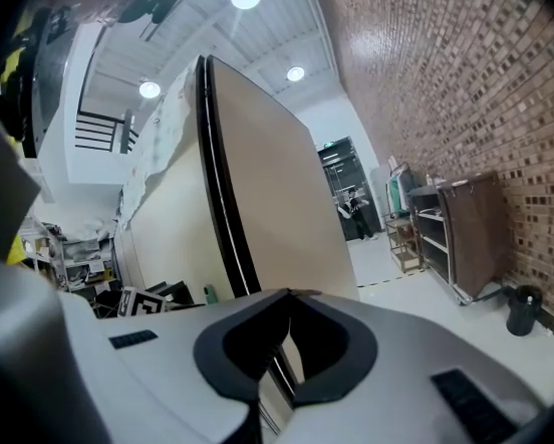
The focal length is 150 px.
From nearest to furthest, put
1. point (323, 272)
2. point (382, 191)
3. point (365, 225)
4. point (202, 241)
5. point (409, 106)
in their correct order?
point (202, 241)
point (323, 272)
point (409, 106)
point (382, 191)
point (365, 225)

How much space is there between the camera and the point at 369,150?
363.0 centimetres

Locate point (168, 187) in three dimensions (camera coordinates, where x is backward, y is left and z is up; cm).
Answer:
(-43.8, 35.8, 10.9)

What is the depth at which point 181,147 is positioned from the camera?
36.7cm

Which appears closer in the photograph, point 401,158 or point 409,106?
point 409,106

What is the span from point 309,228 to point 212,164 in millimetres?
433

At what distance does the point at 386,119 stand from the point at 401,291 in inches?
119.65

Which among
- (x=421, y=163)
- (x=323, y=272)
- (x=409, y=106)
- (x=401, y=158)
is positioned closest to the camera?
(x=323, y=272)

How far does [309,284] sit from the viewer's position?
509 millimetres

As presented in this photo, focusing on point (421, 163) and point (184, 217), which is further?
point (421, 163)

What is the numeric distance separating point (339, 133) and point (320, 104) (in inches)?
51.72

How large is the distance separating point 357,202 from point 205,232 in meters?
4.238

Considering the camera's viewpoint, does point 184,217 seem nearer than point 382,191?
Yes

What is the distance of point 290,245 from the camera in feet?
1.575

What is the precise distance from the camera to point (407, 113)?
4.639 ft

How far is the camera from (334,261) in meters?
0.755

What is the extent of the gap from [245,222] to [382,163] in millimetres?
4464

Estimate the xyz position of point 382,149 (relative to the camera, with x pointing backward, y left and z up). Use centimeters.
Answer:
(-301.4, -261.5, 181.0)

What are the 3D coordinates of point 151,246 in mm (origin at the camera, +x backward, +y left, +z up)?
(-563, 549, -111)

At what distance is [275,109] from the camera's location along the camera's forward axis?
651 mm

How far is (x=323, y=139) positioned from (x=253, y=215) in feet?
16.157

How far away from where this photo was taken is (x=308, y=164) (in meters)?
0.798

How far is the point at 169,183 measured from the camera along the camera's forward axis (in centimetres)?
43.3
